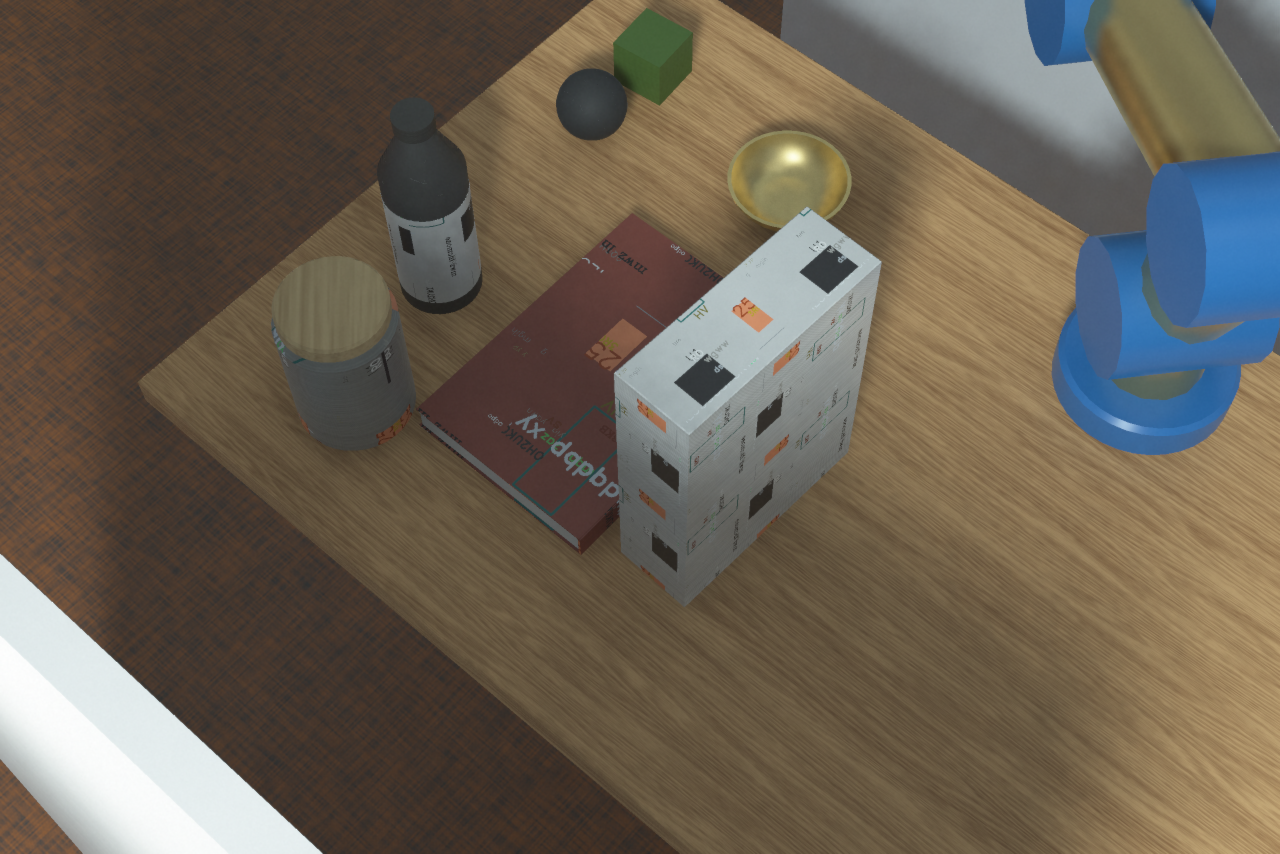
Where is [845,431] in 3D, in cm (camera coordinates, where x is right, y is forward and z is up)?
(14.4, 129.0, -0.3)

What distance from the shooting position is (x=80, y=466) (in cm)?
208.6

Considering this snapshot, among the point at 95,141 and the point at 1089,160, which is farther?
the point at 95,141

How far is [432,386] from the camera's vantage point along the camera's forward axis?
1359 millimetres

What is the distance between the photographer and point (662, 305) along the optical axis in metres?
1.37

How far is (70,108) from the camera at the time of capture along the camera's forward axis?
2.35 m

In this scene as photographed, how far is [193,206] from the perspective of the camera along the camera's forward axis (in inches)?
89.48

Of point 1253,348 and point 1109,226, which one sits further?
point 1109,226

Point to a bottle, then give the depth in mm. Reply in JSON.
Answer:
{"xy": [429, 212], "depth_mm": 1284}

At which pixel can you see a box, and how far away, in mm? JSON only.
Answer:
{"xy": [742, 403], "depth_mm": 1097}

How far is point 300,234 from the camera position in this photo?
2249 millimetres

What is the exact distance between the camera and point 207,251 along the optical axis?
2.24m

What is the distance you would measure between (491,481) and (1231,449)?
53.4cm

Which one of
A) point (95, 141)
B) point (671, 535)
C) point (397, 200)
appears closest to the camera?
point (671, 535)

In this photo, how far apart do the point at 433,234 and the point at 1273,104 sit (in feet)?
2.33

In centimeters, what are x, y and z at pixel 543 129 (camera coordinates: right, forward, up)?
(-7.8, 148.3, 24.0)

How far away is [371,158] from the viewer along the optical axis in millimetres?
2309

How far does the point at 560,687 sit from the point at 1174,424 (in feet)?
1.54

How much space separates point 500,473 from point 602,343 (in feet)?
0.43
